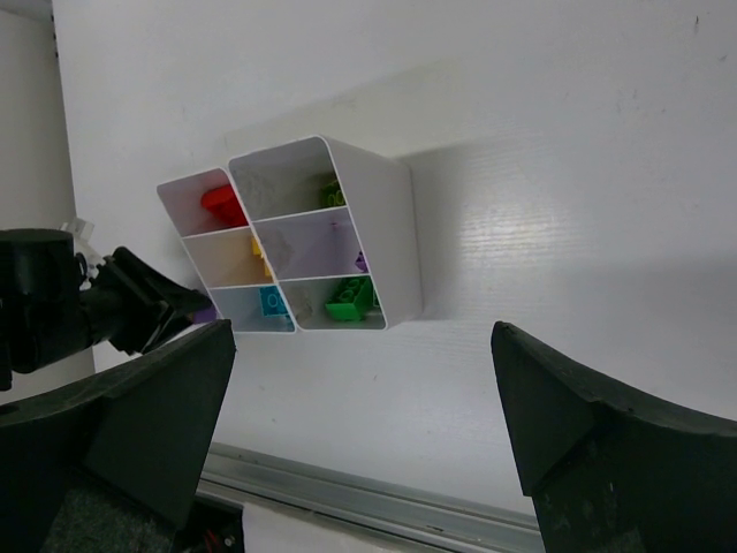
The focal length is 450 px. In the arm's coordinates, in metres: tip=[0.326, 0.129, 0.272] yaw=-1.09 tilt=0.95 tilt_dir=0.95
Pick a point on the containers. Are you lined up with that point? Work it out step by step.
Containers: at (386, 230)
Where the gripper would land, going straight down: (544, 281)
Error right in the image ≈ -0.108 m
Error up in the image ≈ 0.040 m
Image right, in the arm's axes = (cos(yaw), sin(yaw)) = (cos(-1.09), sin(-1.09)) = (0.462, -0.887)
Image up, in the arm's axes = (-sin(yaw), cos(yaw)) = (0.887, 0.462)
Move = error right × image right + error up × image up = -0.108 × (0.462, -0.887) + 0.040 × (0.887, 0.462) = (-0.014, 0.114) m
Target = tip + move = (0.326, 0.129) + (-0.014, 0.114) = (0.312, 0.243) m
Distance to move = √((-0.014)² + 0.114²) = 0.115 m
Lined up (within 0.02 m)? 0.115 ≥ 0.02, so no
